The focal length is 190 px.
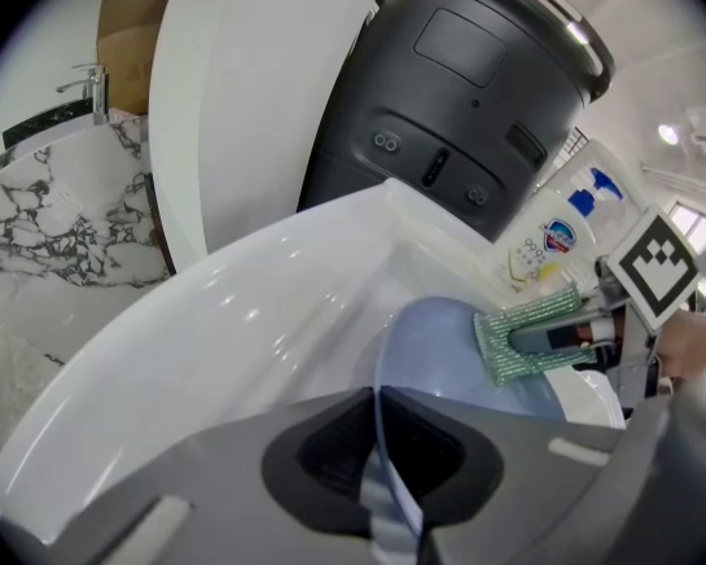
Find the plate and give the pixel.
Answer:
(437,360)

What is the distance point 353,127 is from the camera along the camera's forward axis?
1.150ft

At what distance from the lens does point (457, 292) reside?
22.4 cm

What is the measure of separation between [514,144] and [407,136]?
231 mm

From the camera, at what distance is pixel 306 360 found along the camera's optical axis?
0.307ft

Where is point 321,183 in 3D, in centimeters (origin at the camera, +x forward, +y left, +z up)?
(43.9, 7.6, 23.6)

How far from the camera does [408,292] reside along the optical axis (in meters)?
0.24

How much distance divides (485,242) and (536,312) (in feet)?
0.49

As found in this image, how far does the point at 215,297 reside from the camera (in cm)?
7.8

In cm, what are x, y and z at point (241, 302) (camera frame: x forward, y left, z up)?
(8.4, 5.2, -0.9)

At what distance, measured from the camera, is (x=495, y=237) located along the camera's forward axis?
41.7 cm

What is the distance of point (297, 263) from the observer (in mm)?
114

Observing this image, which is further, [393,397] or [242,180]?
[242,180]

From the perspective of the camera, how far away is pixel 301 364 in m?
0.09

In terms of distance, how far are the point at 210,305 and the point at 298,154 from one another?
36.9cm

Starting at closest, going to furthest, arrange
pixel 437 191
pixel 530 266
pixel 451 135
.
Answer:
pixel 530 266, pixel 451 135, pixel 437 191

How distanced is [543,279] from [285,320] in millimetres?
285

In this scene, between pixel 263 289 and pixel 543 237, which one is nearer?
pixel 263 289

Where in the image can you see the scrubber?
(499, 353)
